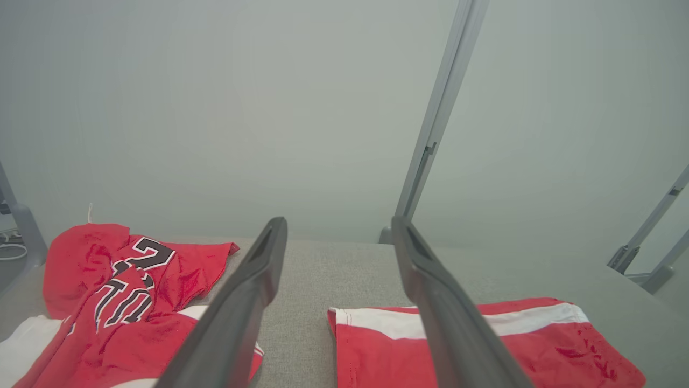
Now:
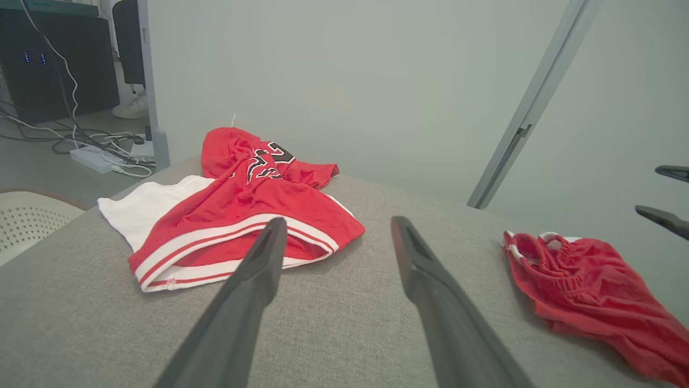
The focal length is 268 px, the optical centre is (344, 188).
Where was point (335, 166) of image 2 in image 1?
[232, 244]
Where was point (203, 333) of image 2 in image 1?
on the gripper
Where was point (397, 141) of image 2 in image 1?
[311, 176]
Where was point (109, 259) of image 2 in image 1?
out of view
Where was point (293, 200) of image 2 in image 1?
[159, 348]
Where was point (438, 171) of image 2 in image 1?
[359, 197]
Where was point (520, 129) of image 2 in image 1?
[426, 148]
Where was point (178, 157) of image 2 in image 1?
[53, 233]
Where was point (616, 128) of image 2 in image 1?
[510, 132]
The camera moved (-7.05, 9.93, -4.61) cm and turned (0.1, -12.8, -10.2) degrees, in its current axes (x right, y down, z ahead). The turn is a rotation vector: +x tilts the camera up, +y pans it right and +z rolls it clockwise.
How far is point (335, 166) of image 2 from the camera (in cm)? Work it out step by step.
Match in image 1: (232, 244)
Lens distortion: small
With the camera's turn undone = (232, 244) rotated by (-0.1, 12.8, 10.2) degrees = (290, 226)
Parallax in y = 226 − 166 = 60 px
Pixels from centre = 226 − 188 = 38 px
Depth = (focal length × move down − pixels from centre × move ahead) ÷ parallax = (268 × 9.93 − 38 × (-4.61)) ÷ 60 = (2661.24 − (-175.18)) ÷ 60 = 2836.42 ÷ 60 = 47.3 cm
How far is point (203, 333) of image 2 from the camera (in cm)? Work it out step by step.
Match in image 1: it moves with the camera, so can't triangulate
Estimated depth ≈ 5.8 cm
